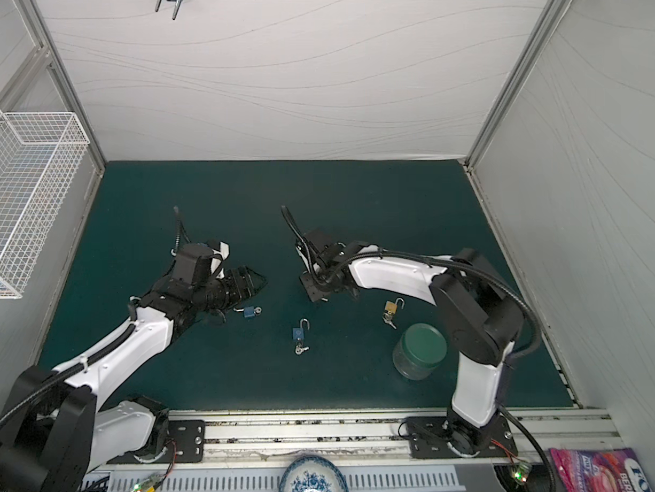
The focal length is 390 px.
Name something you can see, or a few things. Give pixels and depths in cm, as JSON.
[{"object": "brass padlock with keys", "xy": [391, 307], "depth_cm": 92.6}, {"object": "blue padlock with keys", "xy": [298, 333], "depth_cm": 88.3}, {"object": "blue white patterned plate", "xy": [313, 490], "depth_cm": 69.5}, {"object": "green lidded jar", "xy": [422, 346], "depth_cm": 76.9}, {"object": "pink Fox's candy bag", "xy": [603, 486], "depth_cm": 69.2}]
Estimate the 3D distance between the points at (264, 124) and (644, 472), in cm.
109.5
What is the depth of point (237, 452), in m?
0.74
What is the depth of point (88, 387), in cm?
44.1
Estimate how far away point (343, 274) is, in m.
0.70
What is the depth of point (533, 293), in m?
1.01
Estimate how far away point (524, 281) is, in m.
1.03
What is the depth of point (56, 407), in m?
0.46
